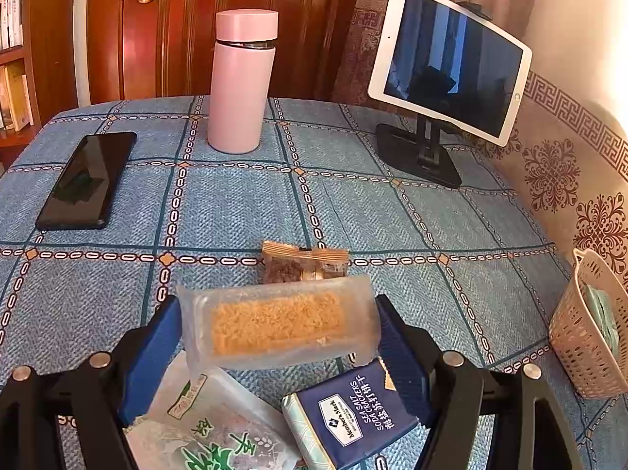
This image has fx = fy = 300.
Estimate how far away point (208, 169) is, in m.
0.302
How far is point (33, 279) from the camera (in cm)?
17.4
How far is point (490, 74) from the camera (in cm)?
28.8
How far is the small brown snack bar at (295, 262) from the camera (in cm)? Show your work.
Real span: about 6.5 cm
Edge pixels: (262, 262), (349, 262)
Apparent span = 349 - 262 = 87 px
Depth = focal length * real span / apparent span = 300 * 6.5 / 87 = 22.4 cm
